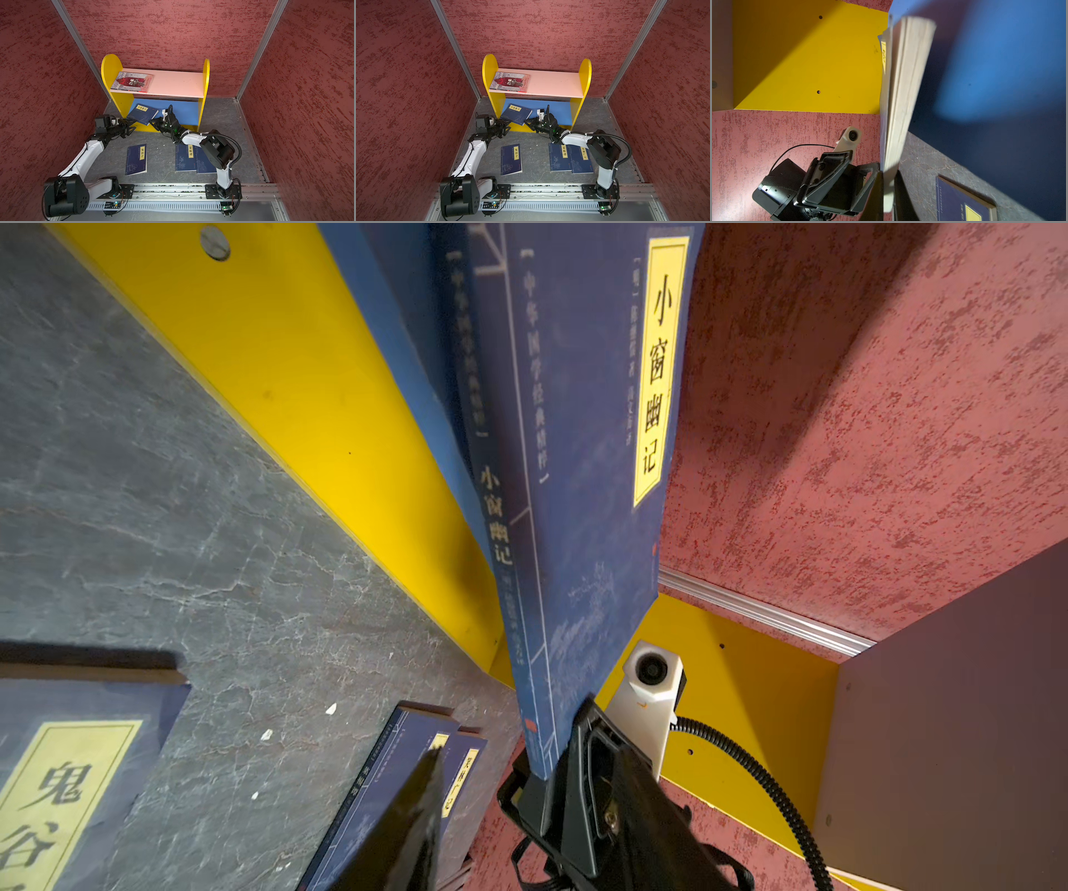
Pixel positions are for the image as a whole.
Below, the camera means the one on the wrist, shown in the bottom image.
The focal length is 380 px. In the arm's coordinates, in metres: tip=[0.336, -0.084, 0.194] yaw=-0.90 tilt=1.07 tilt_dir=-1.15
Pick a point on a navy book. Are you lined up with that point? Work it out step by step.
Navy book: at (578, 453)
Where the gripper would land if lowered straight down: (151, 539)
Offset right in the picture ~ 0.067 m
Offset up in the picture ~ 0.048 m
Picture right, in the arm's axes = (cos(yaw), sin(yaw)) = (cos(-0.90), sin(-0.90)) = (0.622, -0.783)
Picture up, in the arm's axes = (-sin(yaw), cos(yaw)) = (0.783, 0.622)
Move = offset right * picture right + offset up * picture up = 0.067 * (0.622, -0.783) + 0.048 * (0.783, 0.622) = (0.079, -0.023) m
Target = tip + move = (0.336, -0.084) + (0.079, -0.023) = (0.415, -0.107) m
Distance to move = sqrt(0.079**2 + (-0.023)**2) = 0.082 m
Lined up (within 0.02 m)? 0.082 >= 0.02, so no
